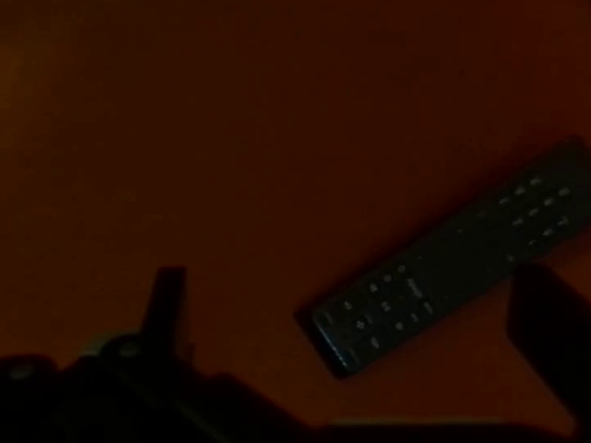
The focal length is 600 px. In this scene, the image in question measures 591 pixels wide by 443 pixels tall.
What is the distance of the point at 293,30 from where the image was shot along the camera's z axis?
37.5 cm

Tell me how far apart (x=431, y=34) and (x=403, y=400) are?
0.716 ft

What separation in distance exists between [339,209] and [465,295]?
85 millimetres

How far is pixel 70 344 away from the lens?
35.8 centimetres

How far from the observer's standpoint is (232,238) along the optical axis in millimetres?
361

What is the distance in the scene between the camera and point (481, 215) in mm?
344

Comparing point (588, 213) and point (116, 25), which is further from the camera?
point (116, 25)

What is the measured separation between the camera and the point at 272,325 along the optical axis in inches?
14.07

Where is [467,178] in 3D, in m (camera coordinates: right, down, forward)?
(0.100, -0.025, 0.364)

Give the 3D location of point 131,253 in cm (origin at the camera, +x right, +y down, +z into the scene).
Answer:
(-10.0, 2.0, 36.1)

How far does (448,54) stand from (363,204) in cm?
10.4

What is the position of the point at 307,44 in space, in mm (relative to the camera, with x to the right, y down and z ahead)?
(7, -109, 373)

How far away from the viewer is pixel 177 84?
0.371m

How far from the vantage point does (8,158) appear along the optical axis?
14.51 inches

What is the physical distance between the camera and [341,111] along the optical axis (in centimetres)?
36.8

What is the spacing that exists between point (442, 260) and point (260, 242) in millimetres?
104

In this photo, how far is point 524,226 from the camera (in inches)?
13.53

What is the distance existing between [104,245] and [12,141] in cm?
9.2

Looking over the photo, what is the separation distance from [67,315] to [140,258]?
0.057 metres
